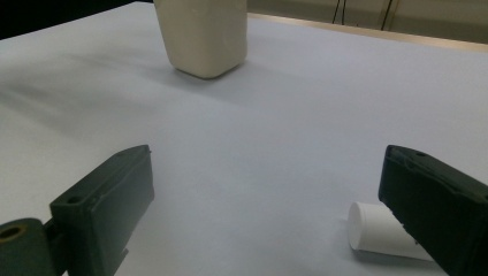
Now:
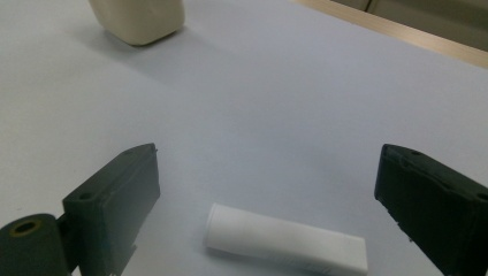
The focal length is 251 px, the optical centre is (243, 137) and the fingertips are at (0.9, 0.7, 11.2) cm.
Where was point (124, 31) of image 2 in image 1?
[199, 65]
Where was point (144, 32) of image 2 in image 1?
[216, 65]
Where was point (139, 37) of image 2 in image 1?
[212, 69]
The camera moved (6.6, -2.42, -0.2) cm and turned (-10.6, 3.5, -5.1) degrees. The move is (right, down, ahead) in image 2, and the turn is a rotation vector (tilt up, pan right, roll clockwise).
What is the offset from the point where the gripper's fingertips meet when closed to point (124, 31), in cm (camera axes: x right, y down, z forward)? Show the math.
Same point in image 1: (199, 65)
Lens distortion: small
Without the rotation = (199, 65) rotated by (10.6, -3.5, 5.1) degrees = (188, 5)
Shift in x = 188 - 124 = 64 px
Pixels from centre = 188 - 243 = -55 px
Depth = (focal length * move right - pixels from centre * move ahead) / shift = (251 * 6.6 - (-55) * (-0.2)) / 64 = (1656.6 - 11) / 64 = 1645.6 / 64 = 25.7 cm
Right of the camera = (x - centre x) * depth / focal length = (124 - 243) * 25.7 / 251 = -12.2 cm
Down from the camera = (y - centre y) * depth / focal length = (31 - 137) * 25.7 / 251 = -10.9 cm
From the fingertips = (right, down, depth) - fingertips = (-12.2, -10.9, 25.7) - (0.9, 0.7, 11.2) = (-13.1, -11.6, 14.5) cm
Between the fingers? no
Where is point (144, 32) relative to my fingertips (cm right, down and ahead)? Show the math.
Same point in image 1: (216, 65)
Lens distortion: small
Without the rotation = (216, 65) rotated by (10.6, -3.5, 5.1) degrees = (207, 7)
Shift in x = 207 - 144 = 63 px
Pixels from centre = 207 - 243 = -36 px
Depth = (focal length * move right - pixels from centre * move ahead) / shift = (251 * 6.6 - (-36) * (-0.2)) / 63 = (1656.6 - 7.2) / 63 = 1649.4 / 63 = 26.2 cm
Right of the camera = (x - centre x) * depth / focal length = (144 - 243) * 26.2 / 251 = -10.3 cm
Down from the camera = (y - centre y) * depth / focal length = (32 - 137) * 26.2 / 251 = -11.0 cm
From the fingertips = (right, down, depth) - fingertips = (-10.3, -11.0, 26.2) - (0.9, 0.7, 11.2) = (-11.2, -11.7, 15.0) cm
Between the fingers? no
